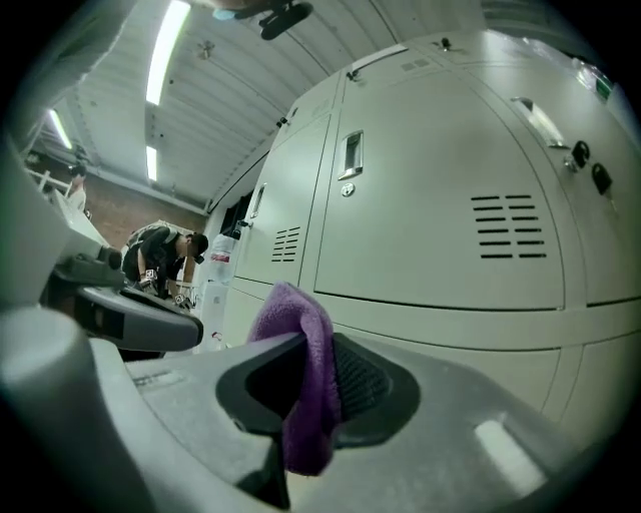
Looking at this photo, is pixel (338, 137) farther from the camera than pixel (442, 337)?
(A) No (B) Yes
(B) Yes

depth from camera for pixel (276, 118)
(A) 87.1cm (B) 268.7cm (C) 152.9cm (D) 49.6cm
(C) 152.9cm

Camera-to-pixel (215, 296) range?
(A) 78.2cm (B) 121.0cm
(B) 121.0cm

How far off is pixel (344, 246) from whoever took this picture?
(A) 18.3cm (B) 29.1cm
(A) 18.3cm

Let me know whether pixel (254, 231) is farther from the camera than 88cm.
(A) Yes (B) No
(B) No

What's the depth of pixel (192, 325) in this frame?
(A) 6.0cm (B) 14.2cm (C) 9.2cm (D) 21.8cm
(C) 9.2cm

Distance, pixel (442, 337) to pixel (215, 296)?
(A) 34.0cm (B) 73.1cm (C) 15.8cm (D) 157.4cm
(D) 157.4cm

